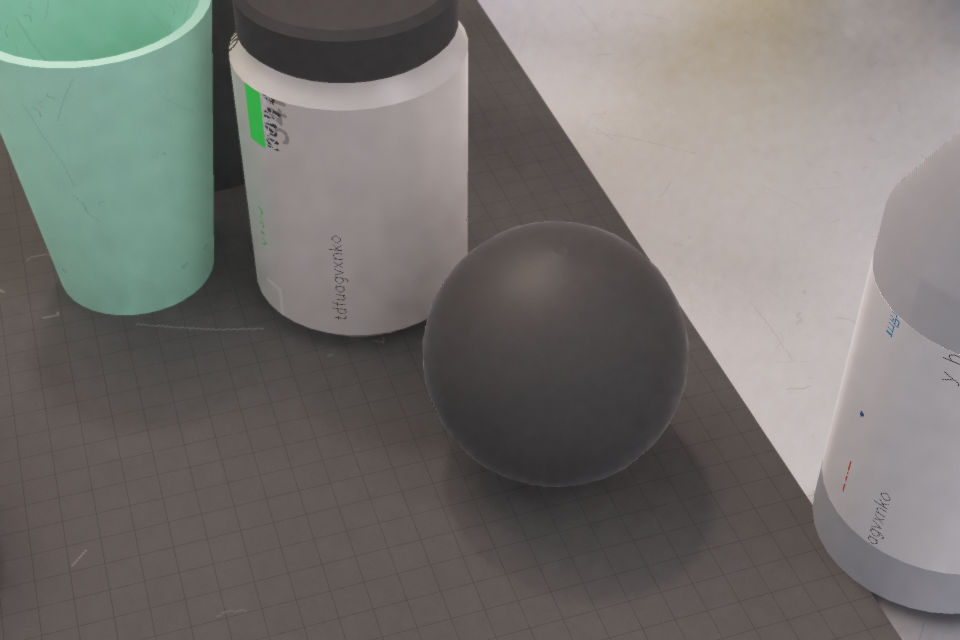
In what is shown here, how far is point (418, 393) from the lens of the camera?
0.40 metres

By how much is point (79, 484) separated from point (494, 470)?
10.9 cm

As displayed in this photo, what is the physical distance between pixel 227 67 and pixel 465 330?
150 millimetres

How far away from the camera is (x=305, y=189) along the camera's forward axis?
14.65 inches

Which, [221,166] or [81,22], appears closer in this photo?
[81,22]

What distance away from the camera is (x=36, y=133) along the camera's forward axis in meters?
0.37

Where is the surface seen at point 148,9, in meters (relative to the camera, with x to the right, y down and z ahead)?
(-0.095, -0.089, 0.406)

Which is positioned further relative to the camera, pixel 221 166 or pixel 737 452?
pixel 221 166

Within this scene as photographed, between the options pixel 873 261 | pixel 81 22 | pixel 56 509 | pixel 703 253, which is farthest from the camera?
pixel 703 253

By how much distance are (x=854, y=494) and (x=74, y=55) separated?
0.25 meters

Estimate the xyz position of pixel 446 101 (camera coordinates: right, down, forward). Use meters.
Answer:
(-0.009, -0.056, 0.368)

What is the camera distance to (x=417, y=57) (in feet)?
1.16

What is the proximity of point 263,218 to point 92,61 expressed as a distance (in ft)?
0.21

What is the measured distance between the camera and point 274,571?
1.143ft

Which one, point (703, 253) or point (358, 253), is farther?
point (703, 253)

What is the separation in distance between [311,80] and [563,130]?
0.509ft

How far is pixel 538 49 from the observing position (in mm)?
535

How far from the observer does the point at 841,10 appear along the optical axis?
559mm

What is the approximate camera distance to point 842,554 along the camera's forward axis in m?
0.35

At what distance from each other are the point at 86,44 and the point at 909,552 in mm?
265

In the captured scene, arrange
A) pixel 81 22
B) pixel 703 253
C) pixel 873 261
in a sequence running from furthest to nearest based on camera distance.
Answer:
pixel 703 253
pixel 81 22
pixel 873 261

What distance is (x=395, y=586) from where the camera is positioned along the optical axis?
0.34 meters

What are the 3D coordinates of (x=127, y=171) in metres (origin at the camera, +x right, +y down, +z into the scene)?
(-0.094, -0.040, 0.379)
